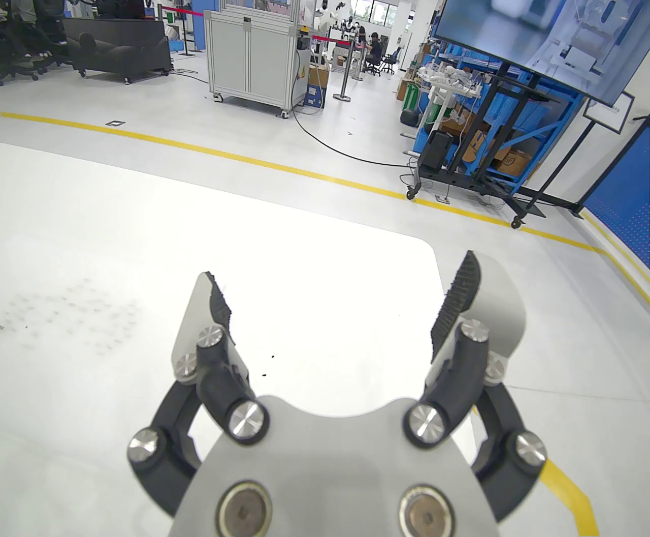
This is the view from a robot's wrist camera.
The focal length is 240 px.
1. Give me the range from the camera to the surface at (x=110, y=90).
approx. 260 centimeters
2. Looking at this photo, would you say the surface at (x=361, y=250) is nearer to the camera than the surface at (x=385, y=136)? (yes/no)
yes
3. Looking at this photo, is the surface at (x=175, y=222) farther from the camera than the surface at (x=358, y=181)? (yes/no)
no
4. Estimate depth: the surface at (x=426, y=77).
approx. 231 centimeters
